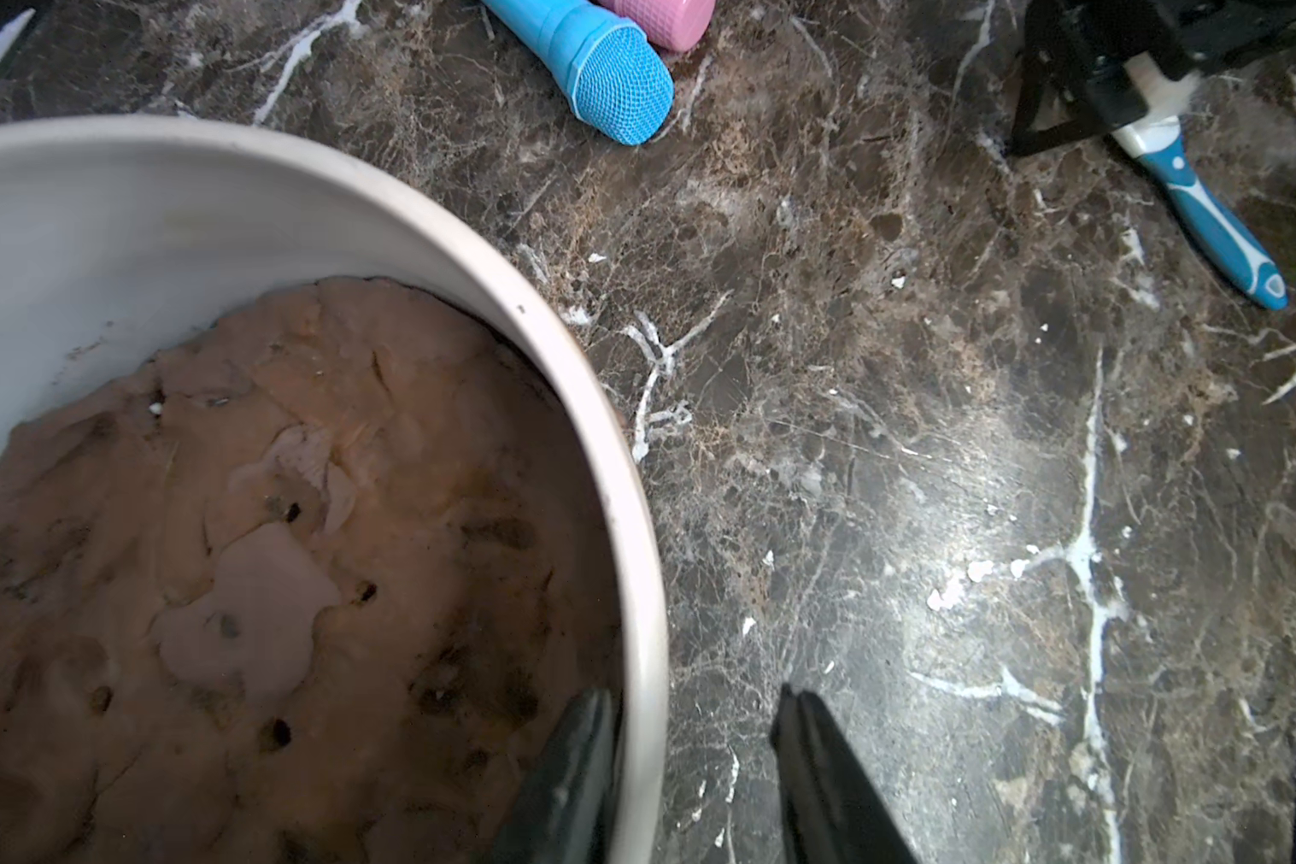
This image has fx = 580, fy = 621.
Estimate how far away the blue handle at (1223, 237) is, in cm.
29.1
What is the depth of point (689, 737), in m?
0.25
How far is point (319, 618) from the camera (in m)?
0.15
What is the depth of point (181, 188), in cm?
12.5
